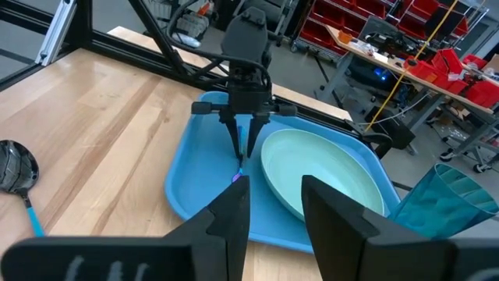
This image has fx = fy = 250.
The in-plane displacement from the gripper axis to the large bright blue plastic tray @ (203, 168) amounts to 8.4 cm to the left and 12.5 cm down.
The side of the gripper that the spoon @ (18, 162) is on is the left.
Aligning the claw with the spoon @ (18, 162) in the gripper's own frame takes 26.1 cm to the left and 6.1 cm down.
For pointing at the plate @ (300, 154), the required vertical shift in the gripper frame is down.
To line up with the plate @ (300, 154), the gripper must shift right.
